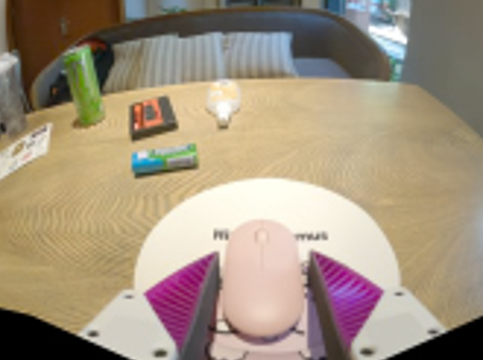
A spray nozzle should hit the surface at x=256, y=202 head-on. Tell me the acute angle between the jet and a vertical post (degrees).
2 deg.
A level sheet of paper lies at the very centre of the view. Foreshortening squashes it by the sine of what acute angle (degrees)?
42 deg.
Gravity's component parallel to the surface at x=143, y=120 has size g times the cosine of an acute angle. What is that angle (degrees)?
89 deg.
